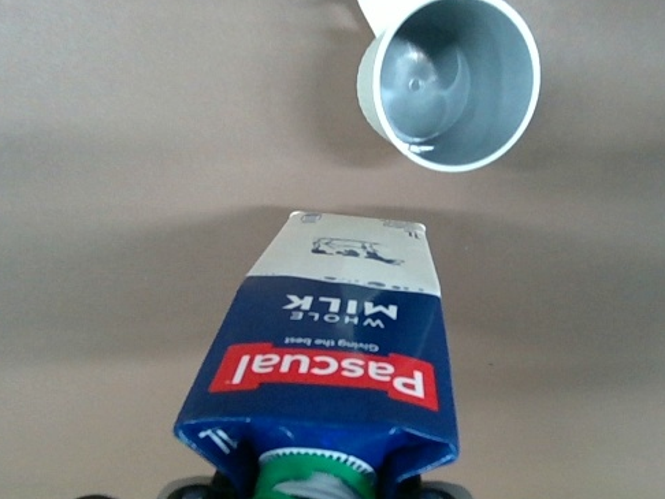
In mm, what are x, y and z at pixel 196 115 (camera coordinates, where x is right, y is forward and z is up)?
(-85, 341, 84)

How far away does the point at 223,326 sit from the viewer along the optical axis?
0.144 metres

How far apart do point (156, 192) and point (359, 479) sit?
28.2cm

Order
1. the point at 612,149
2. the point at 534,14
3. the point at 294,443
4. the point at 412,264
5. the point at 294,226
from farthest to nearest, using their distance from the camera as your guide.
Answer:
the point at 612,149
the point at 534,14
the point at 294,226
the point at 412,264
the point at 294,443

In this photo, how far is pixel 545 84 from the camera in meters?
0.347

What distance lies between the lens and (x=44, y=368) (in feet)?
1.262

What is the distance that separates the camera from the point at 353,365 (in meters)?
0.128

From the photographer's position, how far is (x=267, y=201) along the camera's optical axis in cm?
35.9

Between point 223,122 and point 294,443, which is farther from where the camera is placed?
point 223,122

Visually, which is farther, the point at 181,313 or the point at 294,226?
the point at 181,313

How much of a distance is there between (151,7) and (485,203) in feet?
0.801

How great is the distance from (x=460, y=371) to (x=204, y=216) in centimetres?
22.4

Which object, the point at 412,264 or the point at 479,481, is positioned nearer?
the point at 412,264

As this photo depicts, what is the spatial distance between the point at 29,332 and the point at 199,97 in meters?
0.204

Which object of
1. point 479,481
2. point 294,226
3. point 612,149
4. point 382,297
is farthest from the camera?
point 479,481

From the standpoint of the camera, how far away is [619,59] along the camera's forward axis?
346 millimetres

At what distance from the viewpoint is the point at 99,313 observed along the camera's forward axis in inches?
14.76

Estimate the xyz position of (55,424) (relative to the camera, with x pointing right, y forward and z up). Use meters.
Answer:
(-0.207, 0.398, -0.131)

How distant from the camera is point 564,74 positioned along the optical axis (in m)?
0.346

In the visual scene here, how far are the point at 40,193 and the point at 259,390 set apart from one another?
29.5cm

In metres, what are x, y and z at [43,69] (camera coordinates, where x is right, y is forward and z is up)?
(-0.172, 0.328, 0.108)

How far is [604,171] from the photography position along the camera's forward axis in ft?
1.205

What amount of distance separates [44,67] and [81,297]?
0.148 meters
